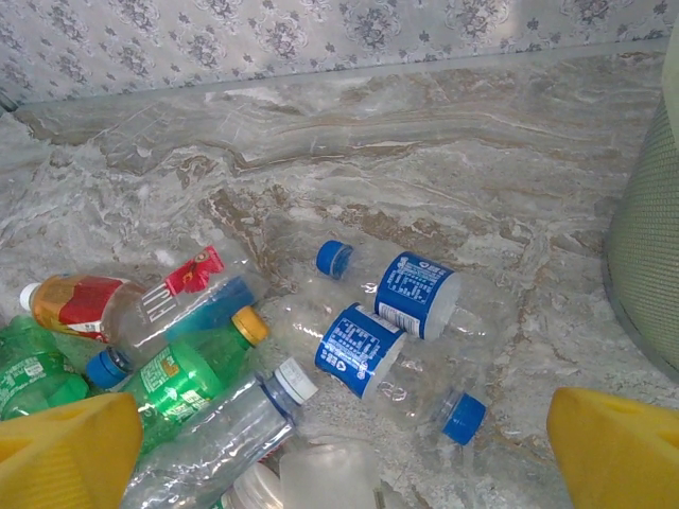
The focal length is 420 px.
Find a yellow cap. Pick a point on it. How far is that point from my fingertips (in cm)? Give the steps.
Where the fingertips would meet: pixel (345, 411), depth ≈ 9.3 cm
Yellow cap: pixel (248, 322), depth ≈ 32.0 cm
Ahead = object depth - fingertip depth = 32.0 - 9.3 = 22.7 cm
Right of the fingertips ≈ -7.2 cm
Down from the fingertips ≈ 1.7 cm
Total distance = √(ahead² + right² + down²) = √(22.7² + (-7.2)² + 1.7²) = 23.9 cm
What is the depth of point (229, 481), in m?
0.272
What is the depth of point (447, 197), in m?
0.382
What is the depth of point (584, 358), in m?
0.290
